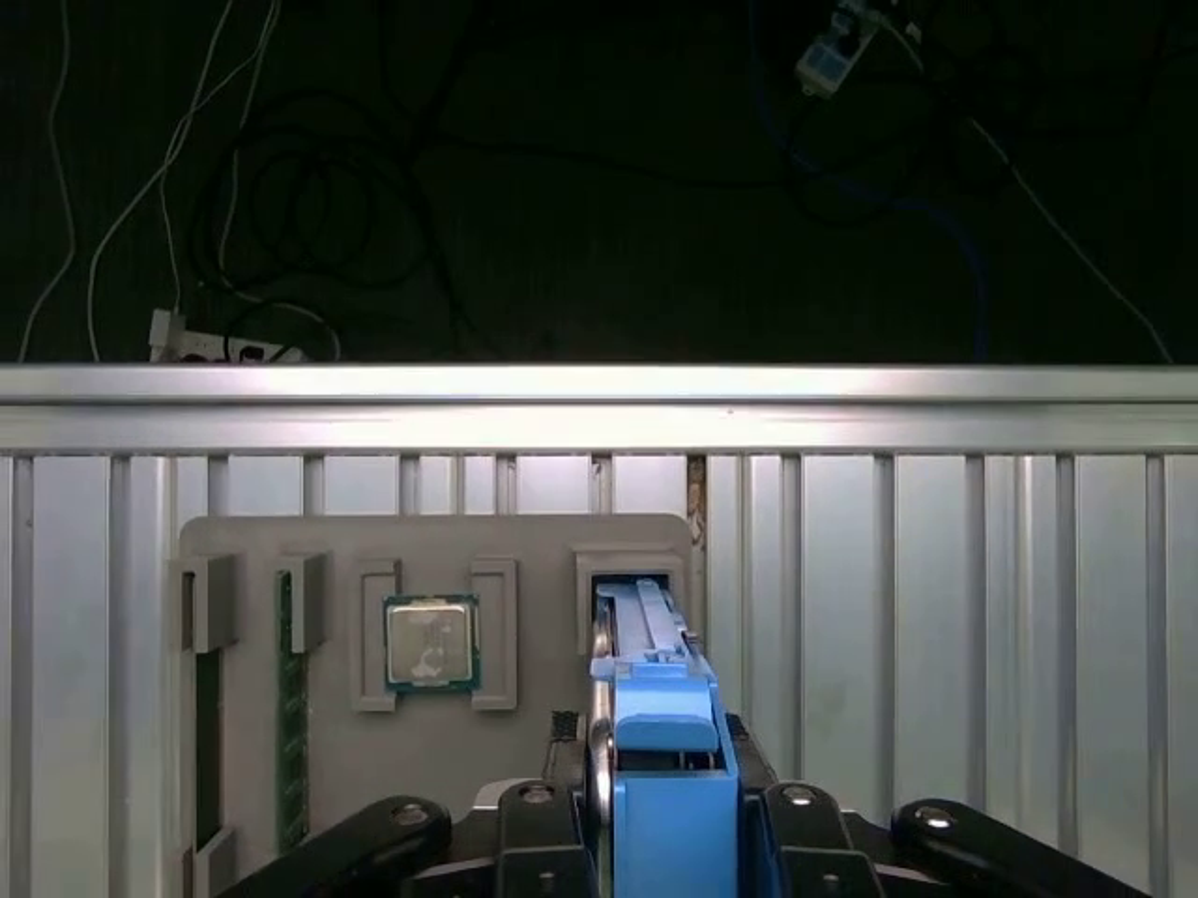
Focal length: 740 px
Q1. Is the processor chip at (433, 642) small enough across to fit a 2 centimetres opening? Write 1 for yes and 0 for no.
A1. 0

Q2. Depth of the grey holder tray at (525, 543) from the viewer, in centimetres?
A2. about 29.9 centimetres

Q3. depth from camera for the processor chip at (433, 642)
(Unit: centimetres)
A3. about 28.6 centimetres

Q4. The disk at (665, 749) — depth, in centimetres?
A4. about 13.1 centimetres

